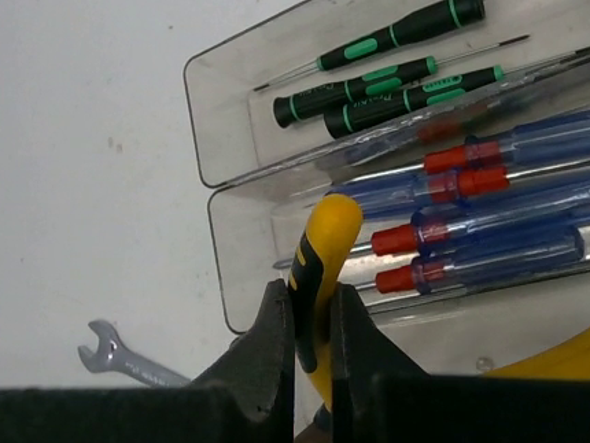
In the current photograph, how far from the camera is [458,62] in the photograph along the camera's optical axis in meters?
0.286

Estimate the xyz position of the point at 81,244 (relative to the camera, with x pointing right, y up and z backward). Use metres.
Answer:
(-0.168, -0.018, -0.431)

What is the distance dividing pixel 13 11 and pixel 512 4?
445 millimetres

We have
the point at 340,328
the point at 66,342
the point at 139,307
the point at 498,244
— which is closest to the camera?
the point at 340,328

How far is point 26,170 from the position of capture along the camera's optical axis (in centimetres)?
47.4

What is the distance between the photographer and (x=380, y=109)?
0.292m

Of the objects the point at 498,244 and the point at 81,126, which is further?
the point at 81,126

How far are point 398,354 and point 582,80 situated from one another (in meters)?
0.207

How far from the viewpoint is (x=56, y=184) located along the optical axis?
45.2cm

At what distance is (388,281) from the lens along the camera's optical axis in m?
0.282

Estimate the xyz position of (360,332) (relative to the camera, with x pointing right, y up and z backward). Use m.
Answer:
(0.013, -0.022, -0.107)

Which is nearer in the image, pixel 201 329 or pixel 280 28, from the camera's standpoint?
pixel 280 28

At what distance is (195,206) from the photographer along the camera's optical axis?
14.78 inches

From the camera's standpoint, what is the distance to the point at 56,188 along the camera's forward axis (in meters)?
0.452

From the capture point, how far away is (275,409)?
0.071m

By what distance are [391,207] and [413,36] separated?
0.311 ft

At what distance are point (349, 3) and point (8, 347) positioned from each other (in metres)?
0.394

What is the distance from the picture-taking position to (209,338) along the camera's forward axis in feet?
1.182

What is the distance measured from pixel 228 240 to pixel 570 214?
17.5 centimetres

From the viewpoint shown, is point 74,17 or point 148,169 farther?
point 74,17

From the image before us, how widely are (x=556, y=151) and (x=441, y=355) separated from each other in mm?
118

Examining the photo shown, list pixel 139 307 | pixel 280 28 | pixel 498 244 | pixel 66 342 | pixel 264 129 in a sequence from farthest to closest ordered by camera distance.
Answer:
pixel 66 342 > pixel 139 307 > pixel 264 129 > pixel 280 28 > pixel 498 244

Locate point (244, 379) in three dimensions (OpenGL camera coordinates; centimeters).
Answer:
(-0.8, -2.5, -8.5)
